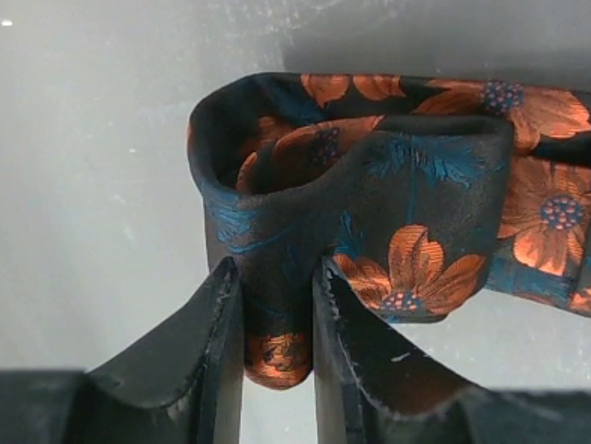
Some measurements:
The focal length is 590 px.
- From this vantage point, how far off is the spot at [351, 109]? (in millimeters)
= 156
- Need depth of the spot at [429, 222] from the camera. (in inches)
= 5.6
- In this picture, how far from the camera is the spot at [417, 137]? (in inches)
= 5.4
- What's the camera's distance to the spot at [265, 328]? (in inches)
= 5.0
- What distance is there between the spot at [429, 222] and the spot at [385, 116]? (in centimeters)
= 2.8
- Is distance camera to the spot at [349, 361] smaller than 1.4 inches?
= no
